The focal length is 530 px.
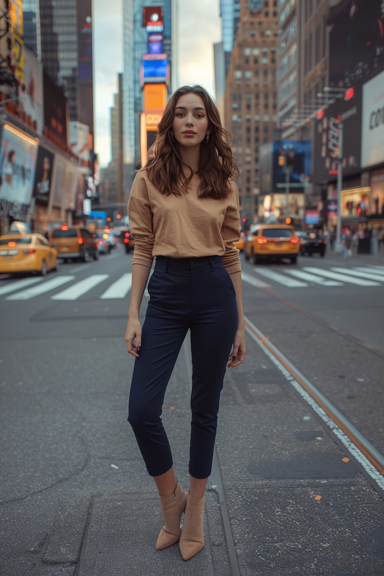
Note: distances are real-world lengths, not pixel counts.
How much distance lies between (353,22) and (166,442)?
58.8 m

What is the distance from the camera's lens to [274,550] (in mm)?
2398

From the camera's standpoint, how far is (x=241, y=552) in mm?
2381

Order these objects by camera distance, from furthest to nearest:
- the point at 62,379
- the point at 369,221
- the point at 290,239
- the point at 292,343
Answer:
the point at 369,221
the point at 290,239
the point at 292,343
the point at 62,379

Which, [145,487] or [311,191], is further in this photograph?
[311,191]

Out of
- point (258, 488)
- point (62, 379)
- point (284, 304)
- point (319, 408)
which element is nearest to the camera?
point (258, 488)

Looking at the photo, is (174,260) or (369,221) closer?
(174,260)

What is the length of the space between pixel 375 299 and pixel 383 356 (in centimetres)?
530

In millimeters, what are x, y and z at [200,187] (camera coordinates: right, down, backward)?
(37, -447, -2383)

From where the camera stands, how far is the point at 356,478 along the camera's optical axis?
3.09 meters

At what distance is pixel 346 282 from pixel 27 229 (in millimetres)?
30858

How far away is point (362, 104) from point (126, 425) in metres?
49.4

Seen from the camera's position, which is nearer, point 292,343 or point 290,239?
point 292,343

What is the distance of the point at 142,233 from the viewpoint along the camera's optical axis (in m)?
2.42

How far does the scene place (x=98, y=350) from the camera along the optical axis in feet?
22.0

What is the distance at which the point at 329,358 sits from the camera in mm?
6090

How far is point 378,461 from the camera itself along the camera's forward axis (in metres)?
3.29

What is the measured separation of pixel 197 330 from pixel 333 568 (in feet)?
3.81

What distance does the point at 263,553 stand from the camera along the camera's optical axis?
237 centimetres

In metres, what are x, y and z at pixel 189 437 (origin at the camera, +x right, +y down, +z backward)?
(-0.02, 1.06, -3.79)

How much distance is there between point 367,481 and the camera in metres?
3.04

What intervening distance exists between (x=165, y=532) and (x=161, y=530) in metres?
0.05

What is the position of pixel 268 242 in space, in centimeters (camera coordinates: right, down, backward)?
(308, -182, -2147)
